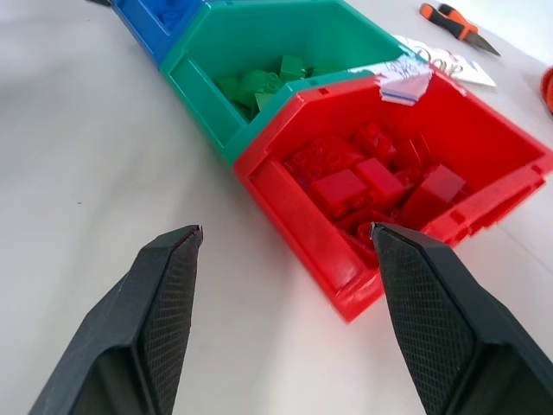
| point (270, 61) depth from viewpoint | 32.0 centimetres |
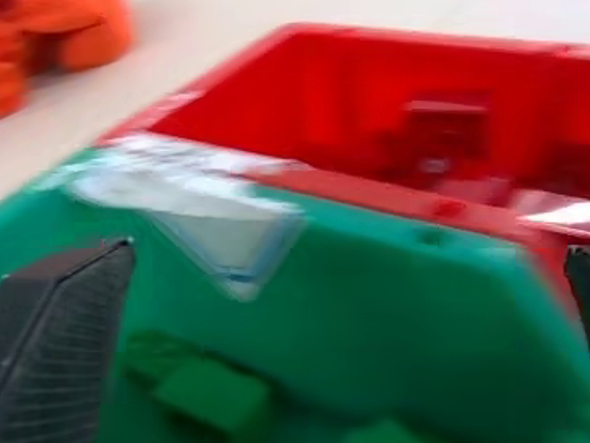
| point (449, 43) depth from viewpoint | 26.1 centimetres |
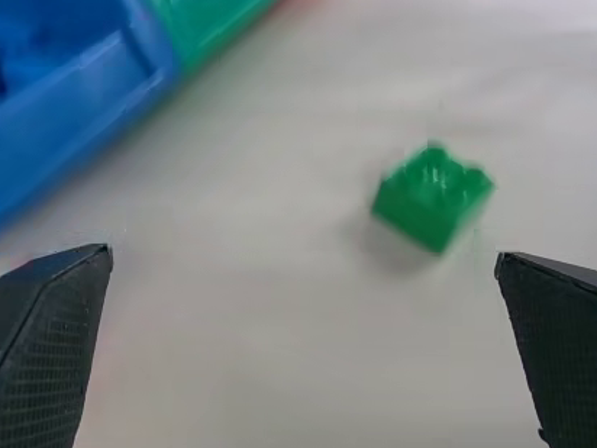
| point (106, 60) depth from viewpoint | 18.6 centimetres |
